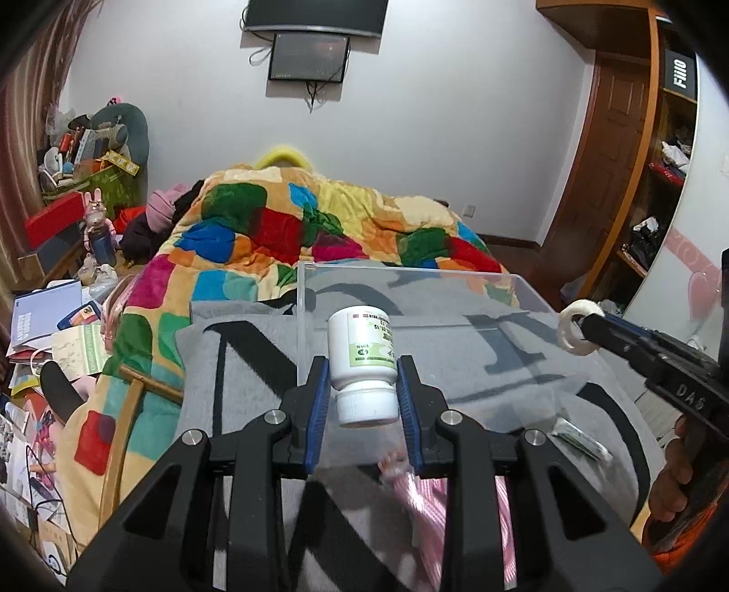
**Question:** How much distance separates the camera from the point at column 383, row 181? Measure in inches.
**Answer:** I'd say 65.7 in.

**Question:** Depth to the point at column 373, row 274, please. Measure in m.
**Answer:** Somewhere near 0.260 m.

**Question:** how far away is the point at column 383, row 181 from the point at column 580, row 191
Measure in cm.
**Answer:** Roughly 161.6 cm.

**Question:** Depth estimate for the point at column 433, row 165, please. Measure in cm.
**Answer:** Depth: 165.1 cm.

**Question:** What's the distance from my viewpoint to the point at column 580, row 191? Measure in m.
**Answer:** It's roughly 1.631 m from the lens.

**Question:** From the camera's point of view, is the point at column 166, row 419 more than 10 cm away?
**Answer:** Yep

